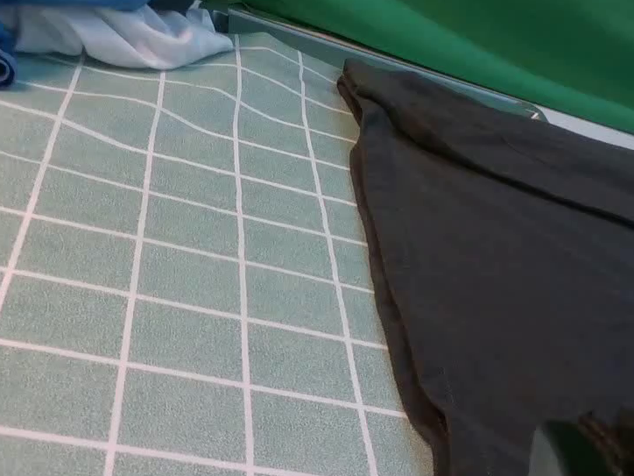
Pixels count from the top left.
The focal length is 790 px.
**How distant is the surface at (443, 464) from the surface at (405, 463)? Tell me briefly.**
The real-world distance between the surface at (405, 463) and the surface at (443, 464) is approximately 0.016 meters.

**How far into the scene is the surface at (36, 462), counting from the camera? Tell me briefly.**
Along the camera's viewing axis, the surface at (36, 462) is 0.263 meters out.

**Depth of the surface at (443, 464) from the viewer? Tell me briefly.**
From where the picture was taken, the surface at (443, 464) is about 0.323 meters away.

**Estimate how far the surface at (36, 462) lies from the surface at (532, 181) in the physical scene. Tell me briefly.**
Measured point to point, the surface at (532, 181) and the surface at (36, 462) are 0.420 meters apart.

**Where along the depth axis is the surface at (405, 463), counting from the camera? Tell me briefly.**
The range from the camera to the surface at (405, 463) is 0.320 meters.

